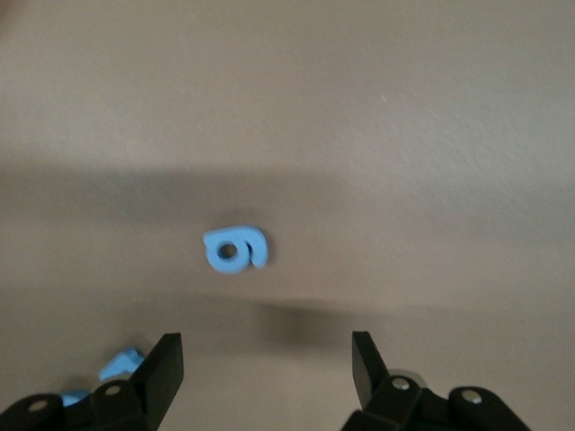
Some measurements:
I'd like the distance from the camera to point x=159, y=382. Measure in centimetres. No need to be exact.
13

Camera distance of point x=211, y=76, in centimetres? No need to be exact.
18

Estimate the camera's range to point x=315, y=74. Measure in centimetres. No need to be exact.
18

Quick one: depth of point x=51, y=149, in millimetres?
196

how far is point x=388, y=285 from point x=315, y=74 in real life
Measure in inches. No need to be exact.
5

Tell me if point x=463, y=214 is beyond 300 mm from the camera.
no

